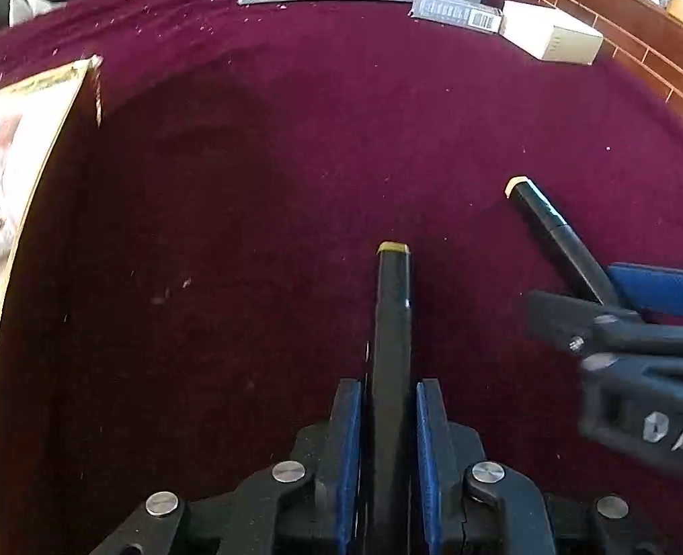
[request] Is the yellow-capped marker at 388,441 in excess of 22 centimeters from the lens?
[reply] No.
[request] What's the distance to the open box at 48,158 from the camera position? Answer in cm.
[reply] Its depth is about 13.3 centimeters.
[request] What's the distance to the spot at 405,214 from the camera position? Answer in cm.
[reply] Around 17.9 centimeters.
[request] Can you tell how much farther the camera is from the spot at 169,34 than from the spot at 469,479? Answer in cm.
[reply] 24.0 centimeters farther.
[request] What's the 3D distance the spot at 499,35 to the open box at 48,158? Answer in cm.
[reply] I'd say 42.1 centimeters.
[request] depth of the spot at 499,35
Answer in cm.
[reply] 36.2 centimeters from the camera.
